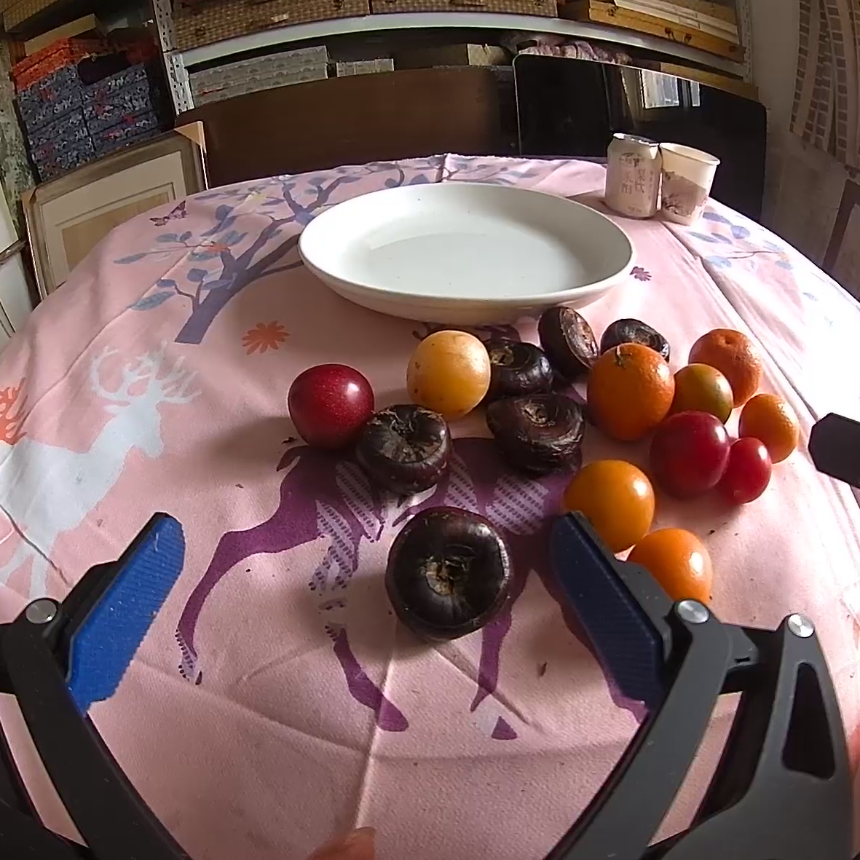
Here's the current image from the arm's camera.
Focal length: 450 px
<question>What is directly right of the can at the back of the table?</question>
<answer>It is a paper cup.</answer>
<question>The yellow plum located at (449,373) — how wide is it in reality?</question>
<answer>3.8 cm.</answer>
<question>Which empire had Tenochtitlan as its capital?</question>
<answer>The Aztec Empire</answer>
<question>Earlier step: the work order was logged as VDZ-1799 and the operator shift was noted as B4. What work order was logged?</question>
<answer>The work order logged was VDZ-1799.</answer>
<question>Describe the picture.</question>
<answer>A gripper with blue pads reaches over a pink patterned tablecloth holding red, orange and dark round produce, a white plate, a can and a paper cup.</answer>
<question>i need the depth for the cherry tomato located at (746,469)</question>
<answer>14.1 cm.</answer>
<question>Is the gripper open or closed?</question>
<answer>The gripper is open.</answer>
<question>Give me the width of the red plum located at (331,404), please.</question>
<answer>3.9 cm.</answer>
